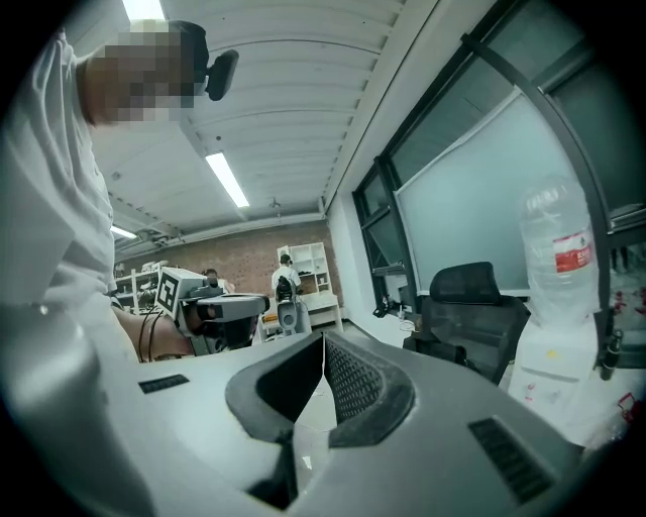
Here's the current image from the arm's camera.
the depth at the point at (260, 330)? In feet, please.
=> 9.0 feet
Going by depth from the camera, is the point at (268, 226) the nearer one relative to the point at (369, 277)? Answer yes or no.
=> no
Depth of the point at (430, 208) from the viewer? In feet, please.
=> 4.3 feet
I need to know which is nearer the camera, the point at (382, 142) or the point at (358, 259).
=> the point at (382, 142)
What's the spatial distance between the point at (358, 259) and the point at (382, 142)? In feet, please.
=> 5.8 feet
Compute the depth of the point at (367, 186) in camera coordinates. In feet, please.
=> 8.1 feet
